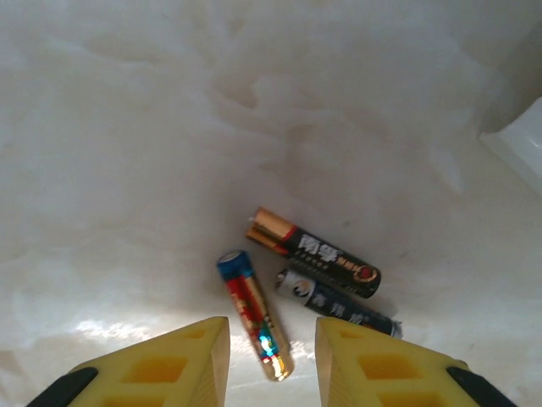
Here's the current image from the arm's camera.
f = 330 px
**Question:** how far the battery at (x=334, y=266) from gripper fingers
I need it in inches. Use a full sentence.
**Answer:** The Euclidean distance from the gripper fingertips to the battery at (x=334, y=266) is 1.0 in.

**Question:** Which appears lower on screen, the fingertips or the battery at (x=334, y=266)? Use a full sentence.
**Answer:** In the shot, the fingertips appear lower than the battery at (x=334, y=266).

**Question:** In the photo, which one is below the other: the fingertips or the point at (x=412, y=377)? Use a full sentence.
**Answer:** The point at (x=412, y=377) appears below the fingertips in the photo.

